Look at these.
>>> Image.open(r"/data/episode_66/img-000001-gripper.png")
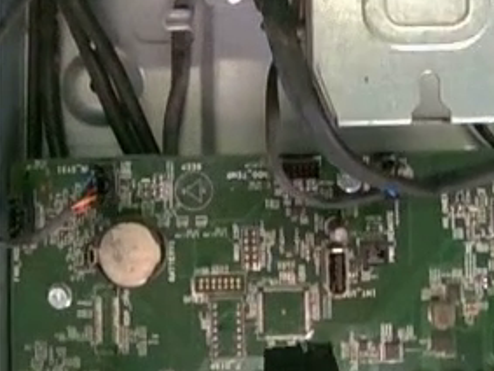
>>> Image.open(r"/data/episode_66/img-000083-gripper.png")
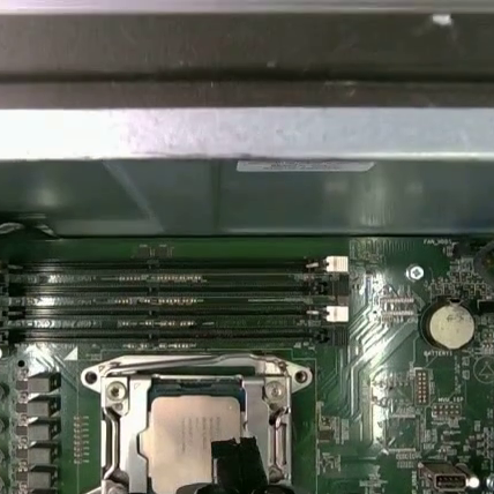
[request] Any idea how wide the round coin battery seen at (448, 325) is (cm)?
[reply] 2.4
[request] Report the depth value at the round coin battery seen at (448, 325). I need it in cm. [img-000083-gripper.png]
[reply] 20.0
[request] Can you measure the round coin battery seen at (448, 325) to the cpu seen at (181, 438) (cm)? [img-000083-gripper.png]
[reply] 12.6
